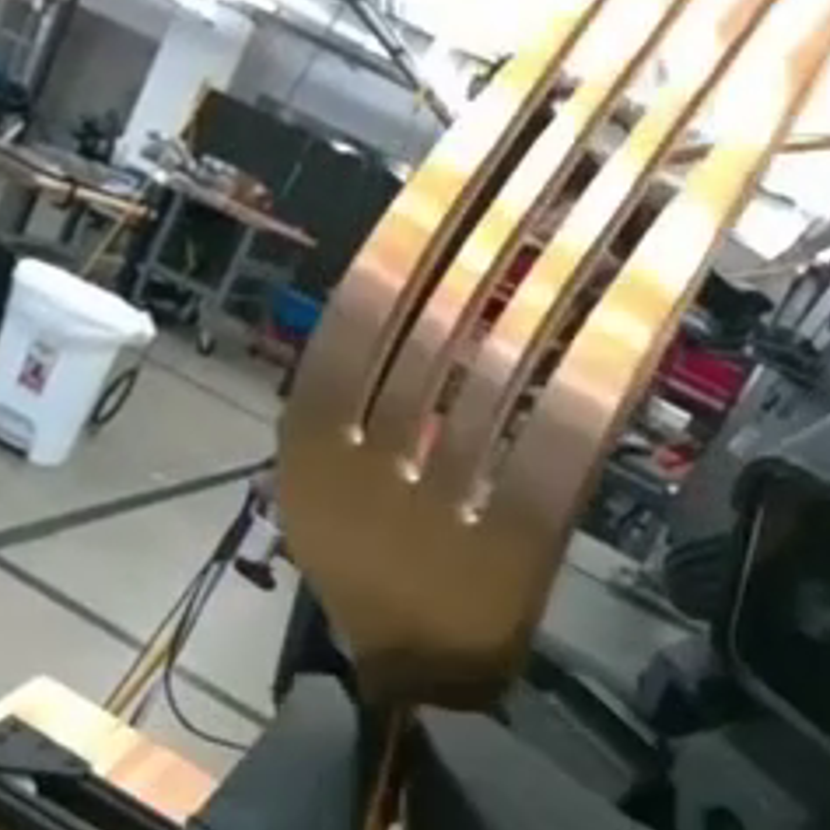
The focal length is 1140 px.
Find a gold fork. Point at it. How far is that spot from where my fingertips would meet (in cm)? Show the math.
Where the fingertips would meet: pixel (380, 732), depth ≈ 11.0 cm
Gold fork: pixel (432, 502), depth ≈ 10.6 cm
Forward = object depth − fingertip depth = 10.6 − 11.0 = -0.4 cm
Right of the fingertips ≈ 0.5 cm
Down from the fingertips ≈ -2.2 cm
Straight-line distance = √(forward² + right² + down²) = √((-0.4)² + 0.5² + (-2.2)²) = 2.3 cm
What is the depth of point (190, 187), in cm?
486.0
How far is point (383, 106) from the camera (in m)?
4.973
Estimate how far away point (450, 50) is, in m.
4.884
